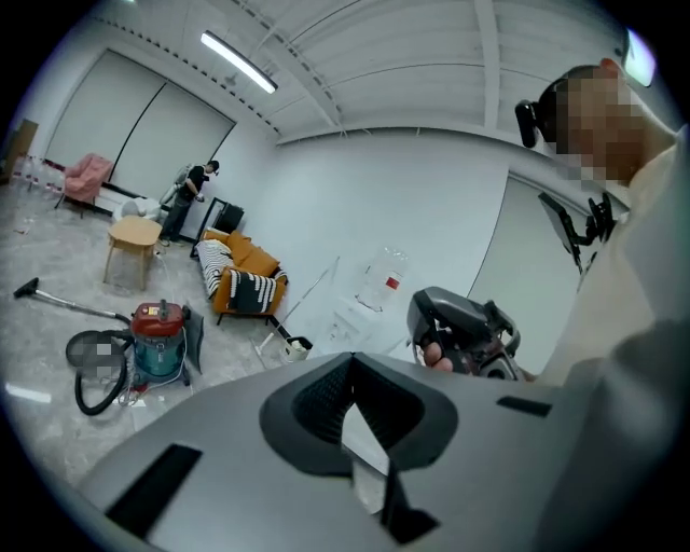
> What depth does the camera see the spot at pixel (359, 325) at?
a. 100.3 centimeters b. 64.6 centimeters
a. 100.3 centimeters
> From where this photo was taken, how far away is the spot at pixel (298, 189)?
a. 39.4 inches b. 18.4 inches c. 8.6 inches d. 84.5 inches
d. 84.5 inches
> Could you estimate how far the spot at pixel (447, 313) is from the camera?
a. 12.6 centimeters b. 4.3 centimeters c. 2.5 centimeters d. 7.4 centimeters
a. 12.6 centimeters
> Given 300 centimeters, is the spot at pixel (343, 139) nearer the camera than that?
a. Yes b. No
a. Yes
